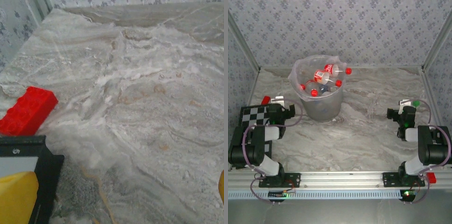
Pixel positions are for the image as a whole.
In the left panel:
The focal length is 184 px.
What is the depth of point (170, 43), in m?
0.266
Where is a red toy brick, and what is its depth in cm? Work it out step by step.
Position in the image: (26, 110)
Edges: (15, 104), (39, 126)
Span in the image = sqrt((39 - 15)**2 + (126 - 104)**2) = 33 px
Physical span ~ 3.5 cm
Distance = focal length * physical span / span in the image = 184 * 3.5 / 33 = 19.5 cm
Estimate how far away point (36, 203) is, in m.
0.126
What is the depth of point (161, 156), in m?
0.166
